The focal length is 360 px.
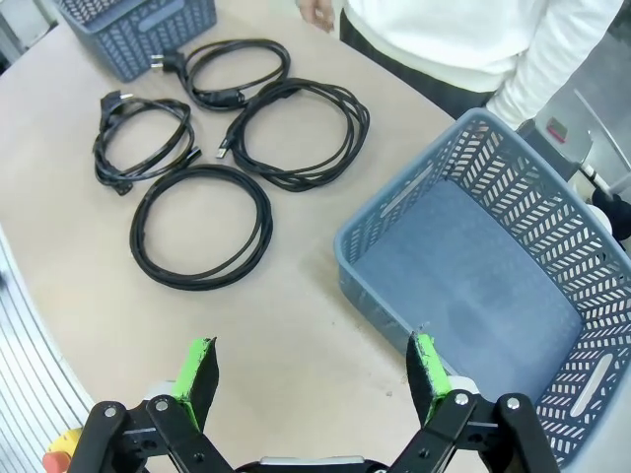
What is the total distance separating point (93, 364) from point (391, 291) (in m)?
0.363

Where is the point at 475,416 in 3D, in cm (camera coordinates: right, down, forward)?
(4.6, 4.9, 8.7)

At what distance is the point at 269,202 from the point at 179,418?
13.46 inches

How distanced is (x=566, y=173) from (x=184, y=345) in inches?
51.74

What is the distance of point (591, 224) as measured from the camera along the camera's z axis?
28.4 centimetres

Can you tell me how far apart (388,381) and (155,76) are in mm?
549

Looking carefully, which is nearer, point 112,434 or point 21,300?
point 112,434

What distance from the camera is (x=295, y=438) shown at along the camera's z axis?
338 millimetres

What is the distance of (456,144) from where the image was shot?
342mm

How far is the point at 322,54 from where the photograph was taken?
0.499 metres

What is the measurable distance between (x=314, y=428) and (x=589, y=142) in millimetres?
1396

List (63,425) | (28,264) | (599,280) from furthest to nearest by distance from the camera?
(63,425) > (28,264) > (599,280)

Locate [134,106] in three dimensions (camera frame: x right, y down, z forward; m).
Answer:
(-0.275, -0.208, 0.465)

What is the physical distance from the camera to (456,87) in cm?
49.9

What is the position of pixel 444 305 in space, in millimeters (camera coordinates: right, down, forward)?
(144, 70, 381)

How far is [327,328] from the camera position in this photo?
37.5cm

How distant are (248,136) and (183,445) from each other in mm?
422

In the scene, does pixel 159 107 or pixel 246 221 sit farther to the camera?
pixel 159 107

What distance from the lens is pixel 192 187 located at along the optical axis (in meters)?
0.425

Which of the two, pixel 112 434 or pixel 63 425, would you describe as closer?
pixel 112 434

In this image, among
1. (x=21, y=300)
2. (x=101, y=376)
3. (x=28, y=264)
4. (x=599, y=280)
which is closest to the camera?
(x=599, y=280)

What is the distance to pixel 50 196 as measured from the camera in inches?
16.60

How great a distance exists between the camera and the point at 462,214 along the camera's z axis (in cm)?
41.5
